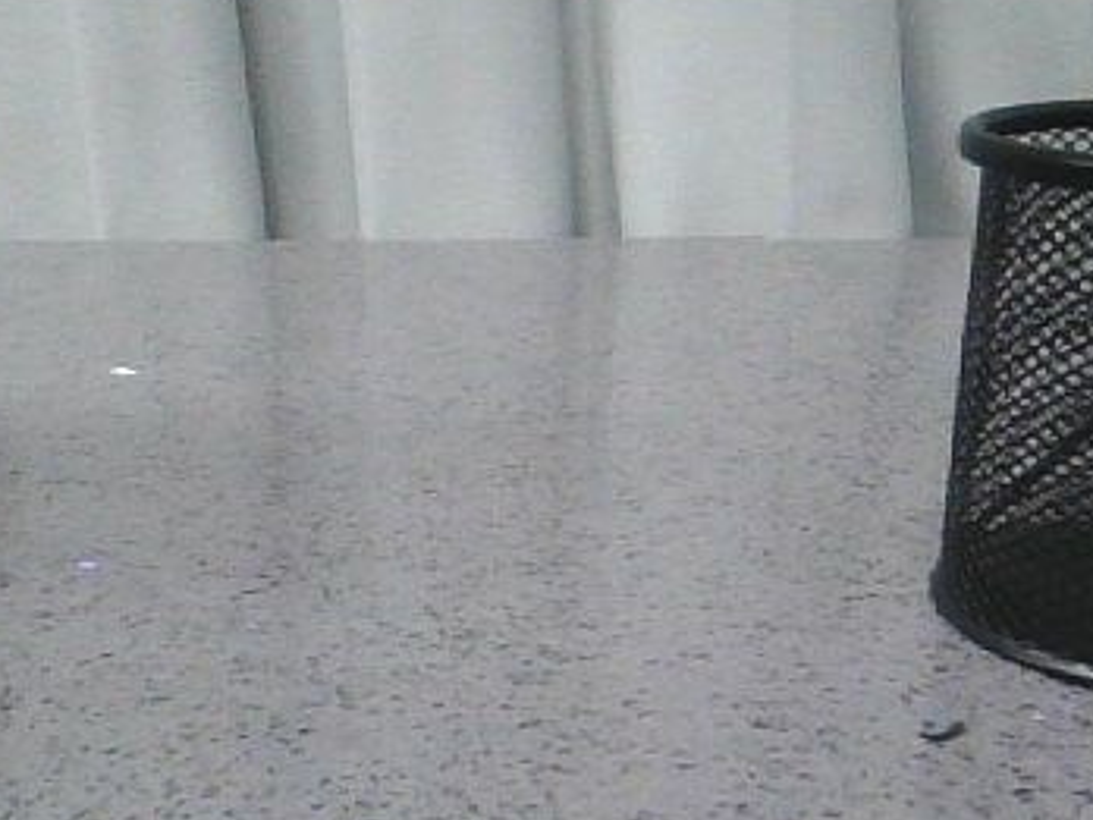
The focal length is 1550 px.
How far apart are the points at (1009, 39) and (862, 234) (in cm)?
11.2
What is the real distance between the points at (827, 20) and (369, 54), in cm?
18.9
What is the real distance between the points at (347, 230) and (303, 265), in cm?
2.8
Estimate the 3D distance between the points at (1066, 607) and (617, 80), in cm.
44.8
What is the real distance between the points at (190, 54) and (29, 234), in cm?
12.4
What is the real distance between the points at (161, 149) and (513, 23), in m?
0.158
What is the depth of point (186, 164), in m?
0.658
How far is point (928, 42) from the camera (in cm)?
69.4
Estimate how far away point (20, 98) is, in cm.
69.2
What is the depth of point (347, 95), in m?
0.664
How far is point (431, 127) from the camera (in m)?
0.655
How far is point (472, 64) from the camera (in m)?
0.645
